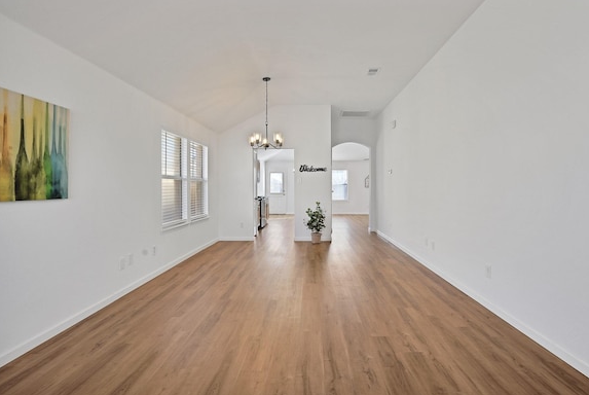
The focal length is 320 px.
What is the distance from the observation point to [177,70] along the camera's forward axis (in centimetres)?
410

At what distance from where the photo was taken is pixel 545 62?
2.42 meters

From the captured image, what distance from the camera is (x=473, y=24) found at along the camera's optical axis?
11.4ft

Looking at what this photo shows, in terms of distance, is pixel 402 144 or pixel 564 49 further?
pixel 402 144

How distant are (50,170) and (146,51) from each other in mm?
1535

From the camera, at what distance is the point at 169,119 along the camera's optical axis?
5.08 meters

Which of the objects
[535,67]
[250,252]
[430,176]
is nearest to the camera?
[535,67]

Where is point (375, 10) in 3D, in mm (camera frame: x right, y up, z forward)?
(853, 1951, 3343)

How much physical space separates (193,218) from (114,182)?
8.32ft

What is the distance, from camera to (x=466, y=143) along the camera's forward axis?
372 centimetres

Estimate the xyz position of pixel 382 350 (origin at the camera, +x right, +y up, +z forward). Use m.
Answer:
(0.68, -1.17, 2.48)

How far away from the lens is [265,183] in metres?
14.2

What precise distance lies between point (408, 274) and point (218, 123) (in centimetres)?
481

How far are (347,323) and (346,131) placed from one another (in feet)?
22.1

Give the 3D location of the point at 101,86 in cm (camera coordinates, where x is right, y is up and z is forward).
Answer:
(-201, 116, 343)

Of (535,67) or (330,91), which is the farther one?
(330,91)

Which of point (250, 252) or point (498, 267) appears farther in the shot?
point (250, 252)

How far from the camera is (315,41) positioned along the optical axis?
4082 millimetres

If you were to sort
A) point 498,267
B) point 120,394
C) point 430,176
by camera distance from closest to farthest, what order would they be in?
point 120,394, point 498,267, point 430,176

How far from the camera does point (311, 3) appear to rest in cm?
320

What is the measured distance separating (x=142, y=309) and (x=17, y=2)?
2.75m

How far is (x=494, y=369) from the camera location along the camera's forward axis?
7.12 feet

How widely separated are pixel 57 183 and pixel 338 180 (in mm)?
12493
